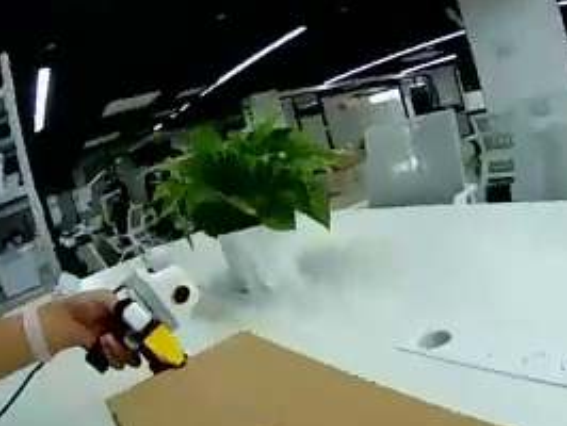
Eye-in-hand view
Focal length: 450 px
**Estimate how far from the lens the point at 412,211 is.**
90.1 centimeters

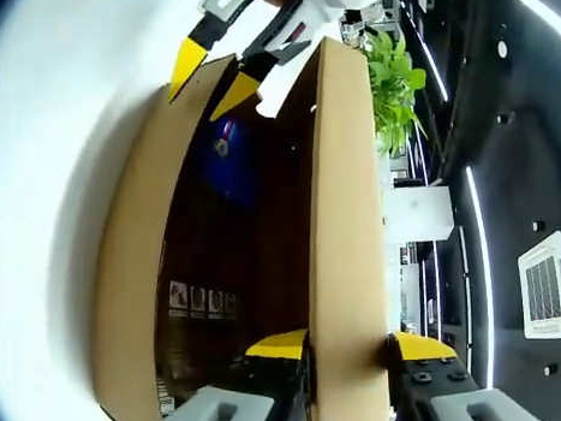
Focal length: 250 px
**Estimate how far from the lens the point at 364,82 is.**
15.2 centimeters

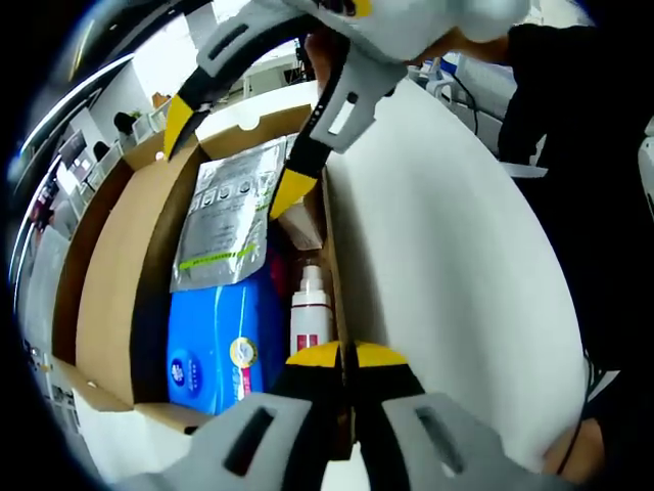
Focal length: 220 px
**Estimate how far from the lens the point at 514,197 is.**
22.1 centimeters

